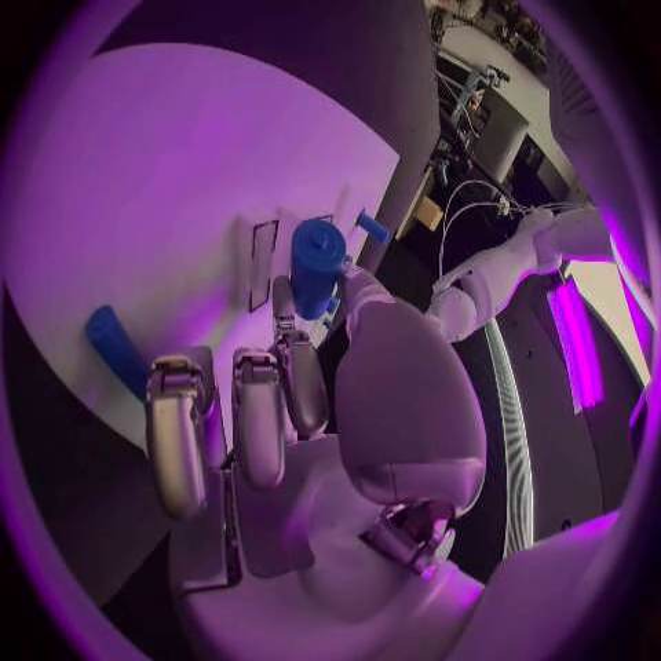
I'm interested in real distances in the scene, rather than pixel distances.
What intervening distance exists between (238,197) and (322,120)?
69 mm

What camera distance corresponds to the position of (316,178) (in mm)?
120

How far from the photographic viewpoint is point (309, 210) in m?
0.134

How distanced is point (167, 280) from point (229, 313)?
55 mm

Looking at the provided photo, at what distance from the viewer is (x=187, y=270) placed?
76mm

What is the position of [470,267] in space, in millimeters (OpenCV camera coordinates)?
(281, -96, 288)

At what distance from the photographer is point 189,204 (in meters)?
0.060

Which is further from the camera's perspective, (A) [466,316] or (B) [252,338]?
(A) [466,316]

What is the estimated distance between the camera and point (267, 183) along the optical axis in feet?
0.296

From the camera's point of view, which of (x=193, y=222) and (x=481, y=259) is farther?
(x=481, y=259)

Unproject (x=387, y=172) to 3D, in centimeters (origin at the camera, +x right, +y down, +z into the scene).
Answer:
(9.1, -18.5, 22.8)

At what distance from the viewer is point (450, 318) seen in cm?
28.7

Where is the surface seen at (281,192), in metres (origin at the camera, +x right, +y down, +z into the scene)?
(-0.027, -0.069, 0.102)

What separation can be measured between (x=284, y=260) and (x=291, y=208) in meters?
0.030

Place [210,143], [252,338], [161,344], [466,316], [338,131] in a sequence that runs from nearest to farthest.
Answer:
1. [210,143]
2. [161,344]
3. [338,131]
4. [252,338]
5. [466,316]

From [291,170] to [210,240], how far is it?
0.196ft

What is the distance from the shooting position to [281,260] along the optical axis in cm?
12.2

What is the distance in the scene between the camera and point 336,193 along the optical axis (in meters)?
0.152

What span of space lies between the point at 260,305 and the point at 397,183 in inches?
13.32

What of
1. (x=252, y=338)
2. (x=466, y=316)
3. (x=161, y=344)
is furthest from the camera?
(x=466, y=316)

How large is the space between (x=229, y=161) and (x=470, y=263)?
15.87 inches

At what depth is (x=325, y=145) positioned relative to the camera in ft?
0.349
